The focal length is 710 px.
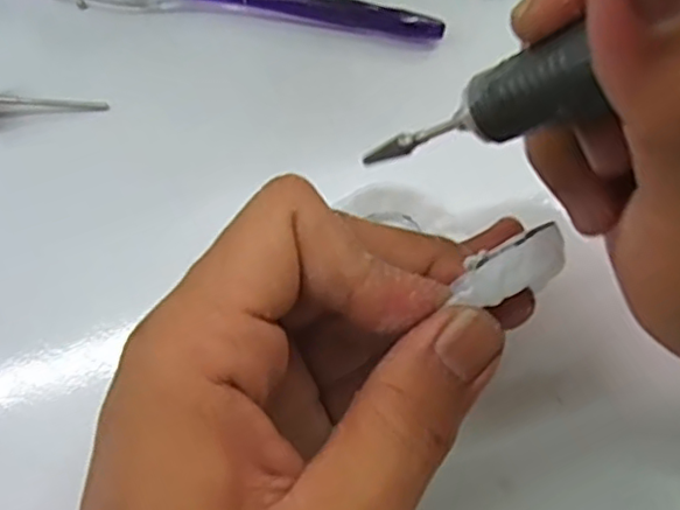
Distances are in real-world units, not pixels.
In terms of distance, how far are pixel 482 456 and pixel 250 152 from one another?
15.5cm

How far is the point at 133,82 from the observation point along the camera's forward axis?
289mm

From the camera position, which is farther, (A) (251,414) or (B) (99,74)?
(B) (99,74)

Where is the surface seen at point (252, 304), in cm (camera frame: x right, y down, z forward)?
(-1.9, 1.1, 15.4)

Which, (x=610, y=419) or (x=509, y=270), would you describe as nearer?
(x=509, y=270)

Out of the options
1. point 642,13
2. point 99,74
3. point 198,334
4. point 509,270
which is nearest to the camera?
point 642,13

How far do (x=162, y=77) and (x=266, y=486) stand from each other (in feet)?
0.626

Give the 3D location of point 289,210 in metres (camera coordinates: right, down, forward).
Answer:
(-0.011, -0.010, 0.161)

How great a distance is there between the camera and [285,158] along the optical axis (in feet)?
0.999

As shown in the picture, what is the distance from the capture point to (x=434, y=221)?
0.807 feet

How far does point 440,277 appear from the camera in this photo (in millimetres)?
179

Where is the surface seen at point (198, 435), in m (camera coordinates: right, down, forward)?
(-0.029, 0.037, 0.145)

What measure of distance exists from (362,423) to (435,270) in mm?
45

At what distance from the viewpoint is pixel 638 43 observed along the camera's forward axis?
106mm

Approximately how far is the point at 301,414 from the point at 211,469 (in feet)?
0.168

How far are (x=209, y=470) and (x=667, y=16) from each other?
11.4cm

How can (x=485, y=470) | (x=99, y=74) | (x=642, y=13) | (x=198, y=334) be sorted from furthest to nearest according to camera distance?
(x=99, y=74) > (x=485, y=470) > (x=198, y=334) > (x=642, y=13)

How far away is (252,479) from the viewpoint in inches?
6.01

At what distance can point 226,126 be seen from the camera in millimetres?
299

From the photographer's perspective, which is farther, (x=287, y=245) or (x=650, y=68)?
(x=287, y=245)

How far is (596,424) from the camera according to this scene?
0.768 feet

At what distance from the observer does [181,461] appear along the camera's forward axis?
0.468ft
